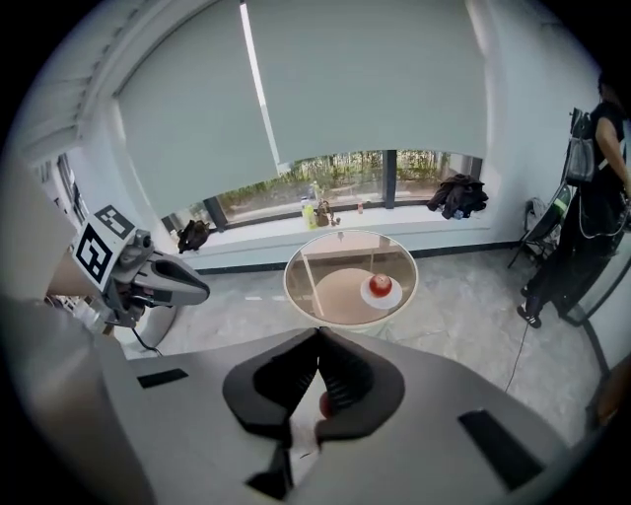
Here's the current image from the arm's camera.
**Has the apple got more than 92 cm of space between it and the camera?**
No

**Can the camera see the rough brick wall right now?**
No

